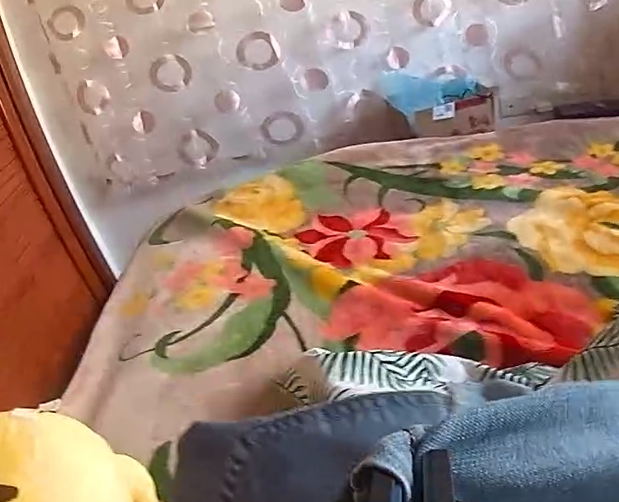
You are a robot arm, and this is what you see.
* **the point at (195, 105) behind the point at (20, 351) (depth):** 101.5 centimeters
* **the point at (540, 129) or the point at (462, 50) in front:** the point at (540, 129)
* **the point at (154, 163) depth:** 187.0 centimeters
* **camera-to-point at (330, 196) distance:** 105.3 centimeters
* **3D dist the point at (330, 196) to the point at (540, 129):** 56.0 centimeters
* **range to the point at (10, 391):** 69.1 centimeters
